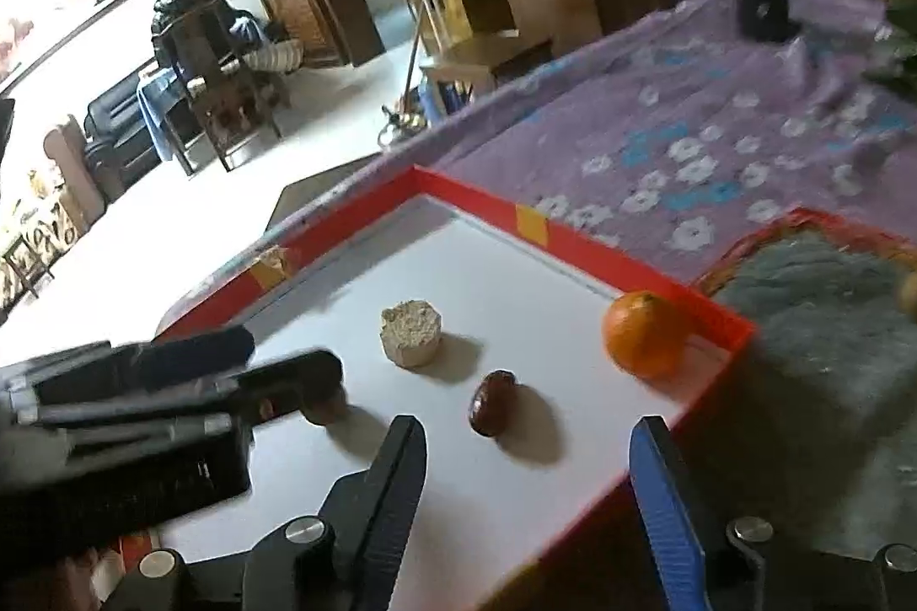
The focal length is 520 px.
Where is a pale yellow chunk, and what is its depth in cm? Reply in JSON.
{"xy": [412, 333], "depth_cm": 23.3}
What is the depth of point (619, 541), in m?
0.164
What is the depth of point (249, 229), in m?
2.059
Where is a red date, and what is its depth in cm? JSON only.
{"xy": [495, 402], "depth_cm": 19.8}
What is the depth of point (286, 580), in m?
0.062
